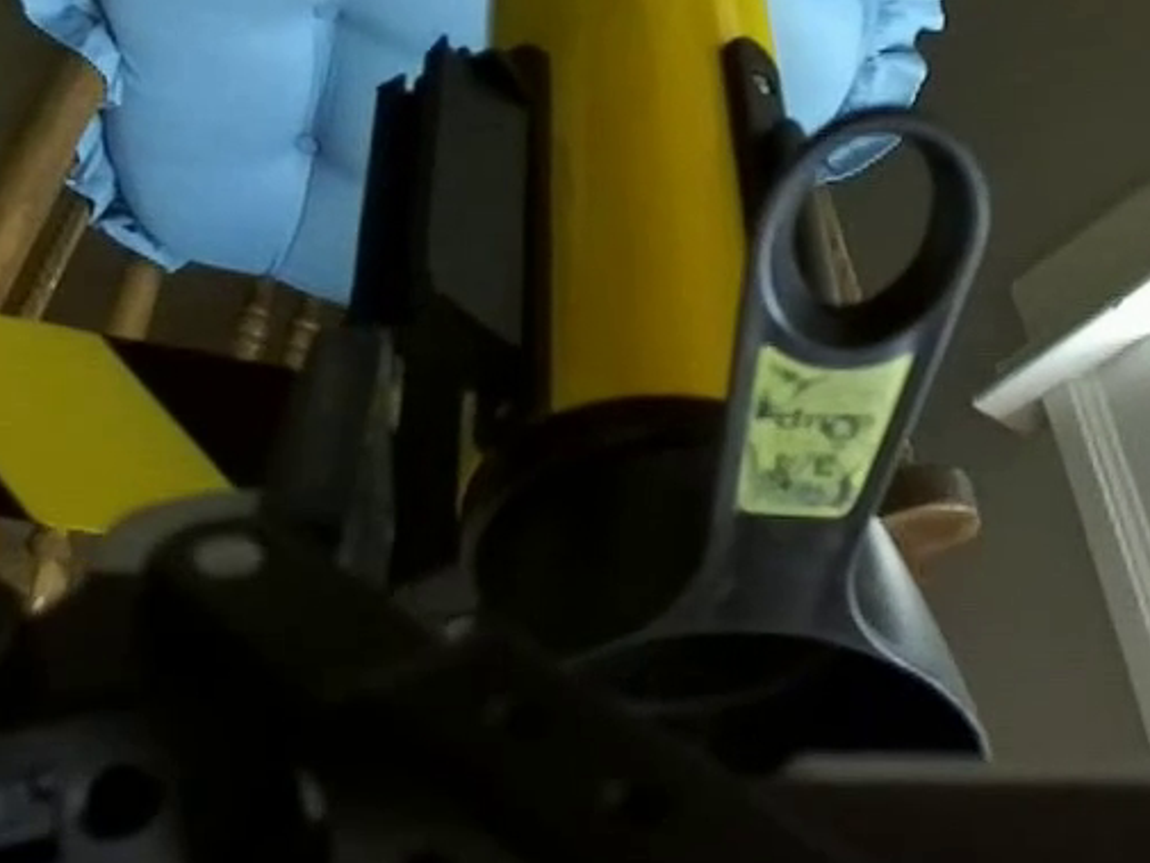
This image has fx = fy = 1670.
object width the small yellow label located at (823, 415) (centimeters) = 1.5
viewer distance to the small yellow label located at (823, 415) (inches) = 7.6
